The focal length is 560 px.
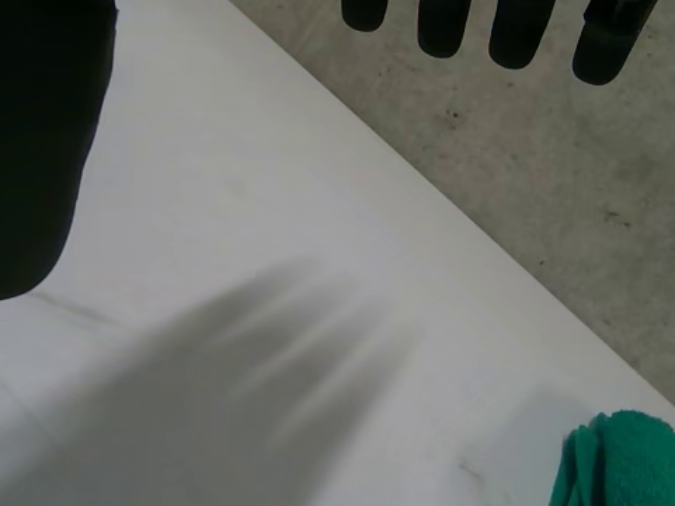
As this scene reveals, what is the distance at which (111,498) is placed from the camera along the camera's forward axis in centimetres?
17.2

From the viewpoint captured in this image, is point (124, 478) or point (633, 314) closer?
point (124, 478)

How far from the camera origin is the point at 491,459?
0.31 meters

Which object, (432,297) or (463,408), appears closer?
(463,408)

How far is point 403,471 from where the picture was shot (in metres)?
0.26

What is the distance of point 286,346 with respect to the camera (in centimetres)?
27.4

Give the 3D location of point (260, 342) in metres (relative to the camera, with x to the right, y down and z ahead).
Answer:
(-0.037, 0.043, 0.264)

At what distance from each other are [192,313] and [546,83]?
19.20 inches

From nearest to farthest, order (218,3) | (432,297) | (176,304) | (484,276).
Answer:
(176,304)
(432,297)
(484,276)
(218,3)

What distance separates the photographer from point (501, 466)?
12.23 inches

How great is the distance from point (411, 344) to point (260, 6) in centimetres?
53.7

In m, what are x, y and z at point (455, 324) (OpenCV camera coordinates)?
(0.087, 0.053, 0.408)

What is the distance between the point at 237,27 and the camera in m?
0.65

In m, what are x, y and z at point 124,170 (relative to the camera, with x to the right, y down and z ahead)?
(-0.115, -0.045, 0.299)

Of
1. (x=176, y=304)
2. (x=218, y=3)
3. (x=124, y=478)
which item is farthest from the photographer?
(x=218, y=3)

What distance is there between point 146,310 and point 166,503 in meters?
0.08

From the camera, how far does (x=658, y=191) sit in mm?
563

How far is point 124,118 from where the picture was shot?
0.34 m

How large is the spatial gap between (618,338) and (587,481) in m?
0.35

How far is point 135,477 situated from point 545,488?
24.2 centimetres

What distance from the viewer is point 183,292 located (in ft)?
0.84

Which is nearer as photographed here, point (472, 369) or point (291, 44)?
point (472, 369)

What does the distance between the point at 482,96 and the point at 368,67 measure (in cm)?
14.1
